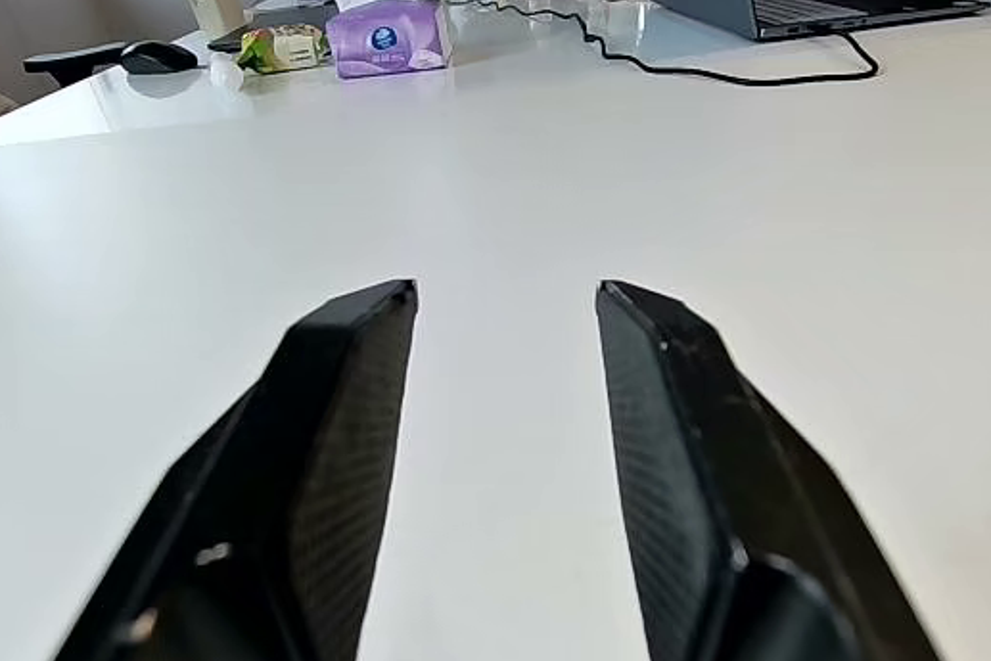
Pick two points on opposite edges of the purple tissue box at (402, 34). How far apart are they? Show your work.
True size ≈ 12.7 cm
Opposite edges: (330, 42), (444, 30)
Size in pixels = √((444 - 330)² + (42 - 30)²) = 115 px
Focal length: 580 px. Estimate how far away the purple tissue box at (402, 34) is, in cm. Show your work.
Depth = focal length × true size / size in pixels = 580 × 12.7 / 115 = 64.1 cm
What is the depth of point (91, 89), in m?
0.75
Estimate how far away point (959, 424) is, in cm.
17.4
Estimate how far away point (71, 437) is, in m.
0.21
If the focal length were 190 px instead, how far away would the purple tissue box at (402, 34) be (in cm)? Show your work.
Depth = focal length × true size / size in pixels = 190 × 12.7 / 115 = 21.0 cm
